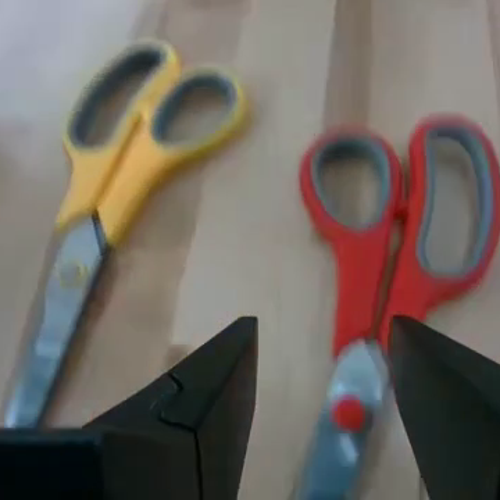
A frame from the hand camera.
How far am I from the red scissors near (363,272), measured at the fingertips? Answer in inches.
1.8 inches
